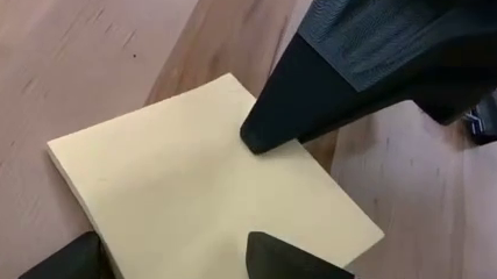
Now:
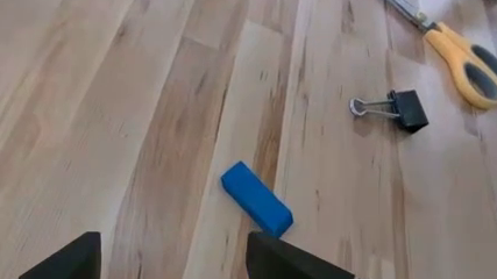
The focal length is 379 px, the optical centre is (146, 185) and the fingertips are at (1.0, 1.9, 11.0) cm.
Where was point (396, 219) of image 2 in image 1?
[451, 249]
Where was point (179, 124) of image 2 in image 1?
[216, 62]
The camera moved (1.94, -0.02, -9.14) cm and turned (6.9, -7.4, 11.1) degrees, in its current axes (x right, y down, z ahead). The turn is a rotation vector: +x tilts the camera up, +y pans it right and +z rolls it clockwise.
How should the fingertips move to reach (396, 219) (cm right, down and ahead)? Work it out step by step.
In image 1: (451, 249)
Lens distortion: small
Corrected for the turn = (451, 249) rotated by (-6.9, 7.4, -11.1) degrees = (562, 233)
Disparity in x = 562 − 396 = 166 px
Pixels from centre = 562 − 146 = 416 px
Depth = (focal length × move right − pixels from centre × move ahead) / disparity = (379 × 1.94 − 416 × (-9.14)) / 166 = (735.26 − (-3802.24)) / 166 = 4537.5 / 166 = 27.3 cm
Right of the camera ≈ 18.2 cm
Down from the camera ≈ 2.4 cm
From the fingertips = (right, down, depth) − fingertips = (18.2, 2.4, 27.3) − (1.0, 1.9, 11.0) = (17.2, 0.5, 16.3) cm
Would closing now pinch that exact spot? no
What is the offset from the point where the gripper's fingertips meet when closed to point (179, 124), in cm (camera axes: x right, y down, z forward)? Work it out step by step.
In image 1: (216, 62)
Lens distortion: small
Corrected for the turn = (216, 62) rotated by (-6.9, 7.4, -11.1) degrees = (244, 92)
Disparity in x = 244 − 179 = 65 px
Pixels from centre = 244 − 146 = 98 px
Depth = (focal length × move right − pixels from centre × move ahead) / disparity = (379 × 1.94 − 98 × (-9.14)) / 65 = (735.26 − (-895.72)) / 65 = 1630.98 / 65 = 25.1 cm
Right of the camera = (x − centre x) × depth / focal length = (179 − 146) × 25.1 / 379 = 2.2 cm
Down from the camera = (y − centre y) × depth / focal length = (124 − 185) × 25.1 / 379 = -4.0 cm
From the fingertips = (right, down, depth) − fingertips = (2.2, -4.0, 25.1) − (1.0, 1.9, 11.0) = (1.2, -5.9, 14.1) cm
Would closing now pinch that exact spot? no
